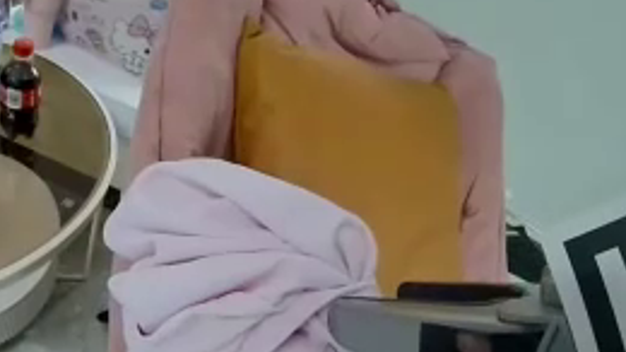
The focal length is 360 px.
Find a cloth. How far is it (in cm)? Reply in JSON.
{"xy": [239, 259], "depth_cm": 22.7}
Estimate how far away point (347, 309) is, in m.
0.202
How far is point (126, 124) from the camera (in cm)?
79.9
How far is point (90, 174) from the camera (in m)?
0.552
